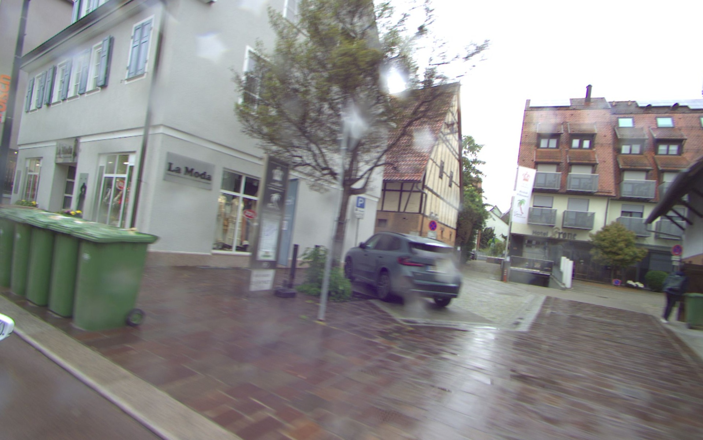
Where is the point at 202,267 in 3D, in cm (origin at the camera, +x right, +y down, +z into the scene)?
(-382, 90, 917)

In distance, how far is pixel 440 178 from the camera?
2270cm

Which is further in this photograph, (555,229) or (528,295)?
(555,229)

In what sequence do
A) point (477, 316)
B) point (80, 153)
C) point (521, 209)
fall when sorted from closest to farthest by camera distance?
point (477, 316) < point (80, 153) < point (521, 209)

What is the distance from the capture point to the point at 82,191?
1049cm

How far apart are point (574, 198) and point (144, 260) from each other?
32438mm

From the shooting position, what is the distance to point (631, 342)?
7917 millimetres

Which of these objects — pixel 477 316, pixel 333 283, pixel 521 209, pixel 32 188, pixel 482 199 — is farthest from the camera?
pixel 482 199

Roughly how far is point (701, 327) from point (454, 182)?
1659 centimetres

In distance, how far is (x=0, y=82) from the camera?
17.9 meters

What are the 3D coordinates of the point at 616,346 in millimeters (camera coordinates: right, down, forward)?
(5307, 2262, 7284)

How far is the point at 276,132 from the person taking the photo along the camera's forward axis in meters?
6.83

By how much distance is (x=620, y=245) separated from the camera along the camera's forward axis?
25.6m

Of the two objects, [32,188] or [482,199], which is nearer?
[32,188]

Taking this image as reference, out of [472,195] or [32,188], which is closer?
[32,188]

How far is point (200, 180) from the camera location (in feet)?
29.2

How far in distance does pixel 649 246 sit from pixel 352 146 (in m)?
32.0

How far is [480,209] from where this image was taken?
95.2 feet

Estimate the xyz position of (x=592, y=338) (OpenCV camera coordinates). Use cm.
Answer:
(520, 226, 782)

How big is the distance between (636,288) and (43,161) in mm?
35177

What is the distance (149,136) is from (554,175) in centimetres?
2916

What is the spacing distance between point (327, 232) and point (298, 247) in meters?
3.30

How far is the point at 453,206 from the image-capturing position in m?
26.8
